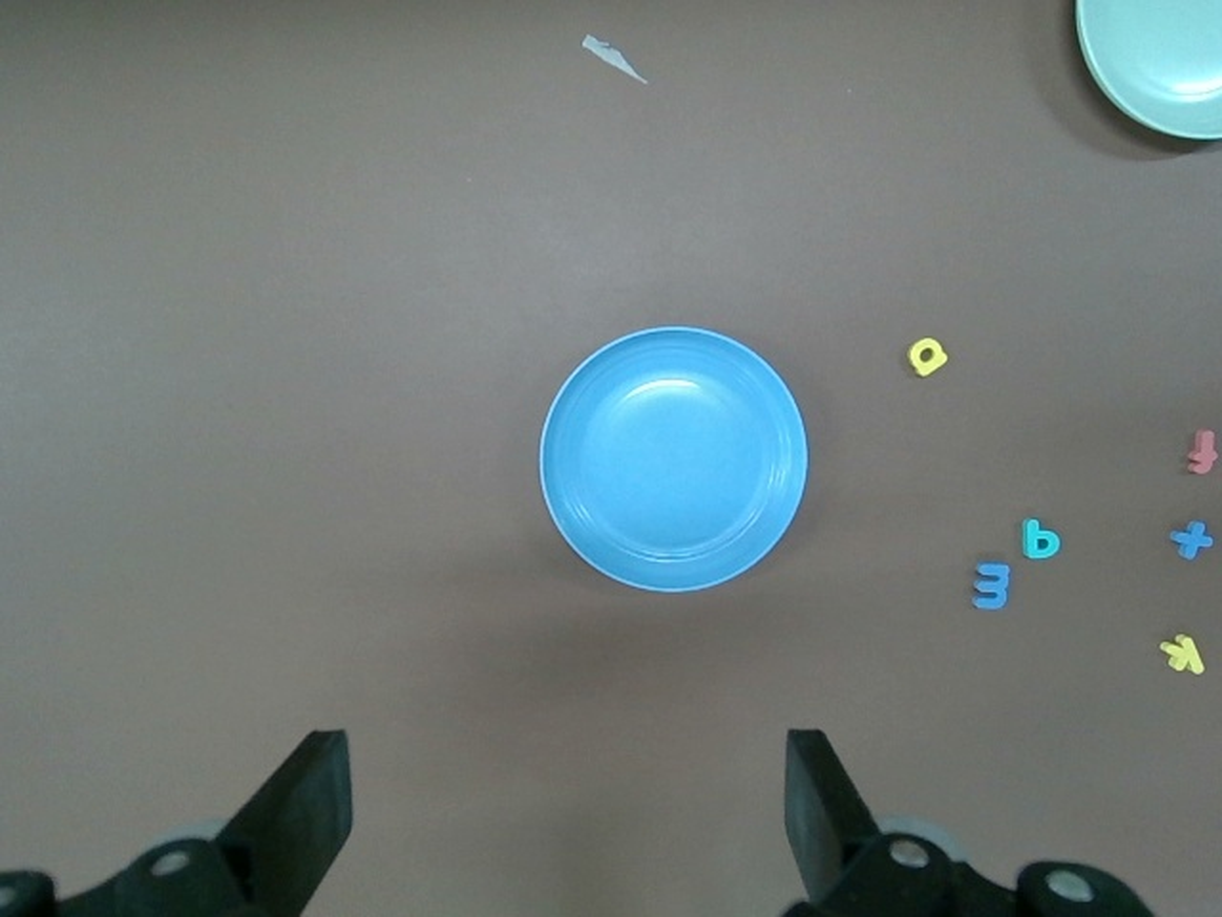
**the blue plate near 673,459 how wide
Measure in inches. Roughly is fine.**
Approximately 8 in

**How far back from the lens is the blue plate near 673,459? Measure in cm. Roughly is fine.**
Approximately 57 cm

